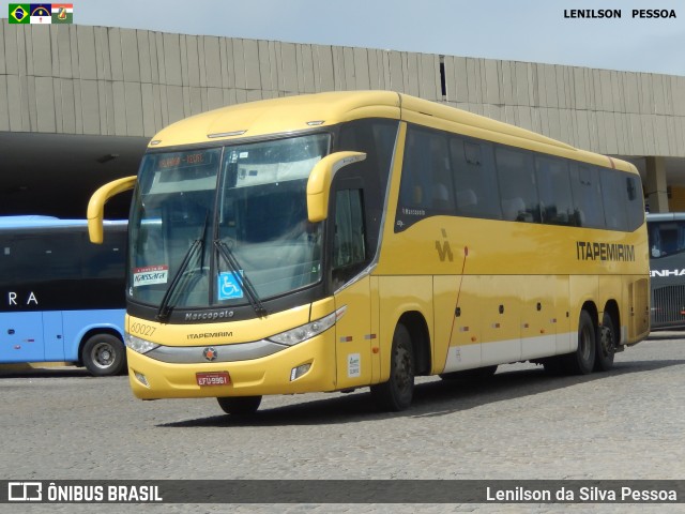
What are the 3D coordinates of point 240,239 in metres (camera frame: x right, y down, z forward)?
(-1.07, -0.18, 13.93)

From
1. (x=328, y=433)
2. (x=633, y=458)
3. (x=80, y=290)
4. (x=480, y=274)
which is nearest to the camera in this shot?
(x=633, y=458)

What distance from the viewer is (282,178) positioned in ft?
45.9

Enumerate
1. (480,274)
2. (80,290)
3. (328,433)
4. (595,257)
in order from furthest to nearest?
(80,290) → (595,257) → (480,274) → (328,433)

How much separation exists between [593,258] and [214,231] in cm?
961

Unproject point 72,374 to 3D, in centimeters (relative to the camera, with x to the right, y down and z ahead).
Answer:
(-624, 271, 3086)

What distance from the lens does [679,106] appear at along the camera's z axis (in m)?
55.6

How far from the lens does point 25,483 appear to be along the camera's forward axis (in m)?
9.73

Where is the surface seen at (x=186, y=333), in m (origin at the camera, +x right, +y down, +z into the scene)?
(-1.62, 0.80, 13.95)

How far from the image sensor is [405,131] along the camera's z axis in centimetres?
1551

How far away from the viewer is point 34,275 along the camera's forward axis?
92.5 ft

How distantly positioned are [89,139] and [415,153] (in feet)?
89.6

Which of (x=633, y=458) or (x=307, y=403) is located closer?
(x=633, y=458)

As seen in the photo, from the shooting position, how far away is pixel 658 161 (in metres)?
55.8

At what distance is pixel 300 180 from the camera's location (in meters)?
13.9

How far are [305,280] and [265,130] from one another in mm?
1775

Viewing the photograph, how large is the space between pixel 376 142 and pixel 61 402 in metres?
7.65

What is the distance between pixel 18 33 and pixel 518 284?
23.6 m

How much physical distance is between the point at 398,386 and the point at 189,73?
93.6ft

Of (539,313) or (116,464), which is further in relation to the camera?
(539,313)

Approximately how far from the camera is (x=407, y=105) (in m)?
15.7

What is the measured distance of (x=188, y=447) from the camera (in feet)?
39.5

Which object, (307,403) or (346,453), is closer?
(346,453)
